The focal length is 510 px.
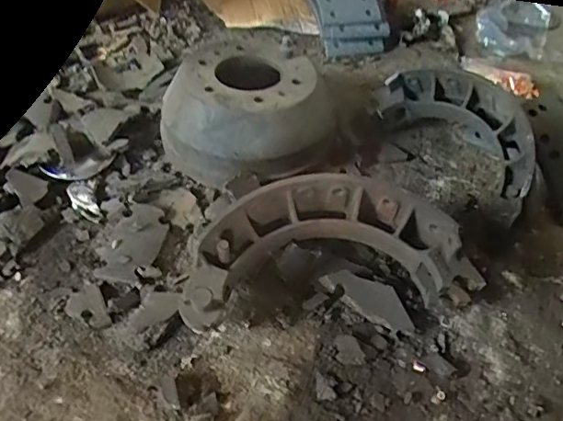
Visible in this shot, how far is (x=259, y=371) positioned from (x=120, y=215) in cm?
34.4

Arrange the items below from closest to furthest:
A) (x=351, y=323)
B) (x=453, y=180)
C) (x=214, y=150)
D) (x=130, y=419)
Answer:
(x=130, y=419)
(x=351, y=323)
(x=214, y=150)
(x=453, y=180)

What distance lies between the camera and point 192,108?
819 millimetres

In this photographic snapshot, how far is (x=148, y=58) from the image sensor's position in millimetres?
1164

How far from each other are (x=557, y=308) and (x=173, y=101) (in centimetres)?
66.2

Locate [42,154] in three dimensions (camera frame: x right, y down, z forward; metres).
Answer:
(-0.403, -0.094, 0.862)

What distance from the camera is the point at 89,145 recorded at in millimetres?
913

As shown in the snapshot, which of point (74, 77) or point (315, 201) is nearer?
point (315, 201)

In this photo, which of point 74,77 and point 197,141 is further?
point 74,77

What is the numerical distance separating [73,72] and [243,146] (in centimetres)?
53.2

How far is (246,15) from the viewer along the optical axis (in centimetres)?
138.2

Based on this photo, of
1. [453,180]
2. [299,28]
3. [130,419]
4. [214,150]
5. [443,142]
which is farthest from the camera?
[299,28]

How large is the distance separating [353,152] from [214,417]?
53.5 centimetres

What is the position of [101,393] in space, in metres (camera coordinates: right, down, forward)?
(-0.208, 0.212, 0.590)

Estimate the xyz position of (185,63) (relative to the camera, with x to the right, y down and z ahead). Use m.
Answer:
(-0.168, -0.256, 0.892)

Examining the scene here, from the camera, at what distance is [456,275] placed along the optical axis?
24.16 inches

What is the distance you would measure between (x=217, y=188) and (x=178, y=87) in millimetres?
183

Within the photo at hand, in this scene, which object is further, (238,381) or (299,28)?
(299,28)

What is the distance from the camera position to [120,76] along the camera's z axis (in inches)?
43.35

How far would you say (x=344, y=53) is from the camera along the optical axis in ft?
4.305

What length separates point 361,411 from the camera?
1.904 feet

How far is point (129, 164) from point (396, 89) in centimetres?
51.6

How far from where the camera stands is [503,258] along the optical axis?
74.4 cm
